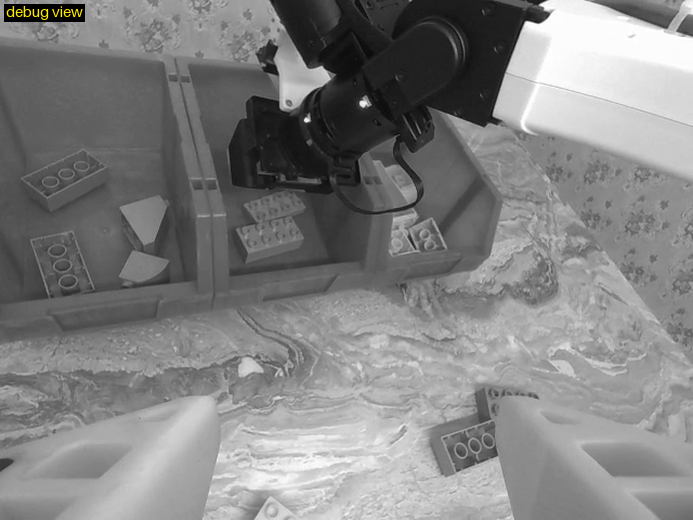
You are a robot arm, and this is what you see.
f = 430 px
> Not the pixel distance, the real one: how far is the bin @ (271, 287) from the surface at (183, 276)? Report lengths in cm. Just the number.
8.6
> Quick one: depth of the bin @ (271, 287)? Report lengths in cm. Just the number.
37.1
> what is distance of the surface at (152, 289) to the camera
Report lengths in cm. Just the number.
32.6
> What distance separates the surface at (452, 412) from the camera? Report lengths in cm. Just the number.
41.5
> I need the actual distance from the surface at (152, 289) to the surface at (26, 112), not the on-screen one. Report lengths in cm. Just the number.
22.2
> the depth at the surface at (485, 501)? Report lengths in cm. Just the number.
37.5
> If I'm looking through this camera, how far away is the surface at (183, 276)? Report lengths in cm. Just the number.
38.7
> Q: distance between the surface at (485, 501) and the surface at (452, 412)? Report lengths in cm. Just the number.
8.0
